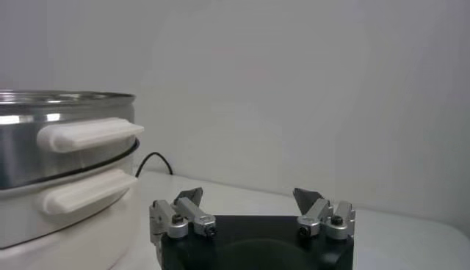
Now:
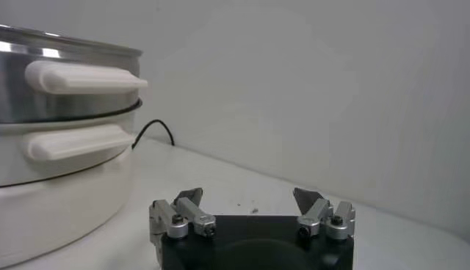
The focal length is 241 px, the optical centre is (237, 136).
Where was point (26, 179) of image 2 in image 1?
[43, 233]
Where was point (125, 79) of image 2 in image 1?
[123, 128]
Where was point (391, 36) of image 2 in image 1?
[359, 49]
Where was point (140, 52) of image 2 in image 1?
[133, 97]
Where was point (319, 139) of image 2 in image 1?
[310, 150]
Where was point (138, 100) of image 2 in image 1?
[135, 140]
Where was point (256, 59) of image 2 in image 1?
[240, 83]
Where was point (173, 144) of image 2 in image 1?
[172, 174]
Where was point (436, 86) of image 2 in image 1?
[406, 88]
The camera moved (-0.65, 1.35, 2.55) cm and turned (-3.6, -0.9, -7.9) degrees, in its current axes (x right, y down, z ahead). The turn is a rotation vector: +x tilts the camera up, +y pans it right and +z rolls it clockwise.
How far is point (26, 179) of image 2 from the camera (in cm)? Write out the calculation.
In image 1: (43, 233)
Lens distortion: small
With the camera's turn undone = (43, 233) rotated by (3.6, 0.9, 7.9) degrees = (43, 189)
Shift in x = 43 − 26 = 17 px
Pixels from centre = 43 − 237 = -194 px
Depth = (focal length × move right − pixels from centre × move ahead) ÷ shift = (241 × (-0.65) − (-194) × 2.55) ÷ 17 = (-156.65 − (-494.7)) ÷ 17 = 338.05 ÷ 17 = 19.9 cm
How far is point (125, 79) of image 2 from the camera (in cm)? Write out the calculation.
In image 1: (123, 128)
Lens distortion: small
With the camera's turn undone = (123, 128) rotated by (3.6, 0.9, 7.9) degrees = (130, 98)
Shift in y = 98 − 79 = 19 px
Pixels from centre = 98 − 136 = -38 px
Depth = (focal length × move down − pixels from centre × move ahead) ÷ shift = (241 × 1.35 − (-38) × 2.55) ÷ 19 = (325.35 − (-96.9)) ÷ 19 = 422.25 ÷ 19 = 22.2 cm
